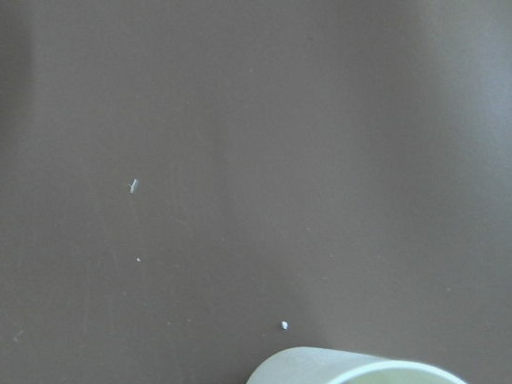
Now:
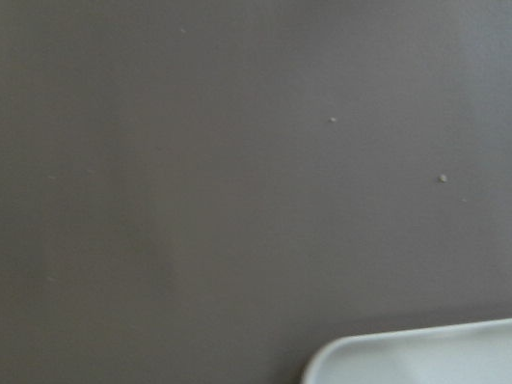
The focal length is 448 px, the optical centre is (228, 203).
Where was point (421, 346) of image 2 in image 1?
out of view
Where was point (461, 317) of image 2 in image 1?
out of view
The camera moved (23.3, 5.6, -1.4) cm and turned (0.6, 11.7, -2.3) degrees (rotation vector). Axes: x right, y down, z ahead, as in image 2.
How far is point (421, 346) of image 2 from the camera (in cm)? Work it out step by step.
Match in image 1: out of view, so can't triangulate
Depth by eye ≈ 26.8 cm
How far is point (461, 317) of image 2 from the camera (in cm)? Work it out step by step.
Match in image 1: out of view, so can't triangulate
Depth by eye ≈ 27.7 cm
